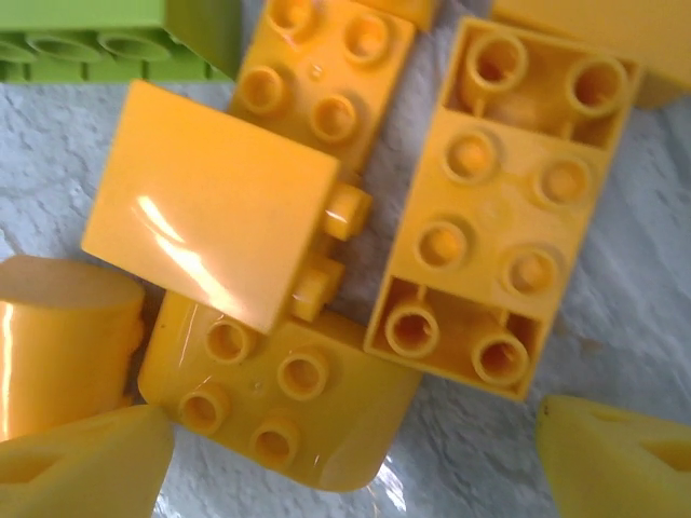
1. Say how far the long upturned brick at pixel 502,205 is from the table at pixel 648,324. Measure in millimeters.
48 mm
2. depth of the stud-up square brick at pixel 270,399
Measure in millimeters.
85 mm
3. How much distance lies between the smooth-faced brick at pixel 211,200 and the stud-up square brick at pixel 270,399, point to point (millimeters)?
41 mm
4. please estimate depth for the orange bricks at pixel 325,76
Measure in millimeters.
85 mm
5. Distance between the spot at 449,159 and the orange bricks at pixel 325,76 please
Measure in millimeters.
32 mm
